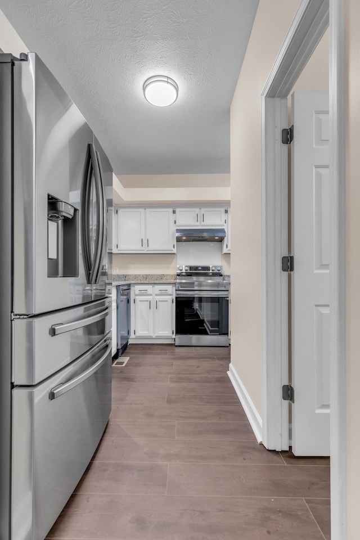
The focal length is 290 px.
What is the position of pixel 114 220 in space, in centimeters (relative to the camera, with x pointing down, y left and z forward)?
(-79, 103, 453)

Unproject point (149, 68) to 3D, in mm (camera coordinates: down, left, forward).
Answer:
(-1596, 238, 2273)

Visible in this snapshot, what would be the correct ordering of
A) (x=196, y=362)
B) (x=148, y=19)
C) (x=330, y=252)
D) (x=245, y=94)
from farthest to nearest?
(x=196, y=362), (x=245, y=94), (x=148, y=19), (x=330, y=252)

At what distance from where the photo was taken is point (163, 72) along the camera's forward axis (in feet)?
7.65

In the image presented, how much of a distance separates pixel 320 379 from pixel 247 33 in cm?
226

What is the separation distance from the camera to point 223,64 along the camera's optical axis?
223cm

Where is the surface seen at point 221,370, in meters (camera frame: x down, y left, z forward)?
(1.07, -0.45, 3.07)

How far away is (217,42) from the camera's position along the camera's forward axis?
2.01m

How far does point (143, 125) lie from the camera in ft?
10.2

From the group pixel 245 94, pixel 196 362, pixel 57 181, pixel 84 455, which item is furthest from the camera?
pixel 196 362

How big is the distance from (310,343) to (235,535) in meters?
0.93

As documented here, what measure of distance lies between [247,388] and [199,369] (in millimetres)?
1022

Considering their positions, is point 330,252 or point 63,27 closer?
point 330,252

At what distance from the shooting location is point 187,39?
6.47 feet

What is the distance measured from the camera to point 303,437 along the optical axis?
5.20ft

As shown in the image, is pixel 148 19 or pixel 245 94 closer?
pixel 148 19

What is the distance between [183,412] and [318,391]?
988mm

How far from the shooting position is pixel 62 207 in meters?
1.20

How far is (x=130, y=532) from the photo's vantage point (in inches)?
44.2

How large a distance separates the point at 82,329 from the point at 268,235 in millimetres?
1119

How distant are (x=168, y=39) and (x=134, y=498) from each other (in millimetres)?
2702

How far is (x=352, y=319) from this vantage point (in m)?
0.78

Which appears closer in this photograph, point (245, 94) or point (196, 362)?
point (245, 94)
